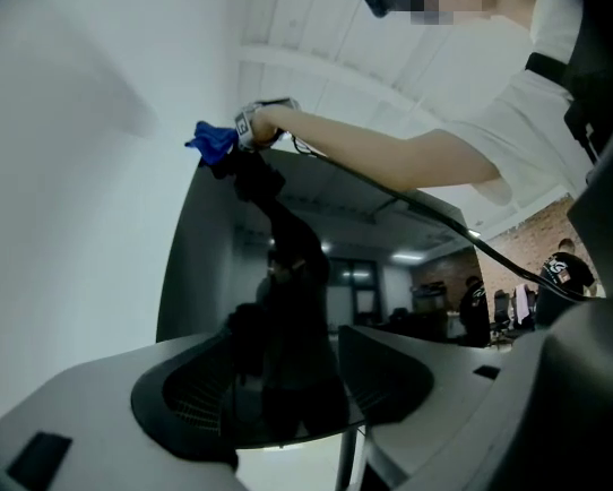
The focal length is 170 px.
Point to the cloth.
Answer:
(209, 141)

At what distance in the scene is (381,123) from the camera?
1.47 m

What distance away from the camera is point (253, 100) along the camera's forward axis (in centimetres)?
117.2

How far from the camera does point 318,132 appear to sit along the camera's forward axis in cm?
26.0

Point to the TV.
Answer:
(209, 284)

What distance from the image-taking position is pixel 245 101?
3.825 feet

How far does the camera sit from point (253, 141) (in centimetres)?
31.0

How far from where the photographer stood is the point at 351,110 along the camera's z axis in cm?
134.8

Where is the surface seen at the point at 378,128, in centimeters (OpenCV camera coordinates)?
(76.3, -119.6, 152.2)

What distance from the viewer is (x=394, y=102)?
113.5cm

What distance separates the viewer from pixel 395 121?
143.2 centimetres

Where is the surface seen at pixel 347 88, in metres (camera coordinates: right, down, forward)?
(0.385, -1.326, 1.151)
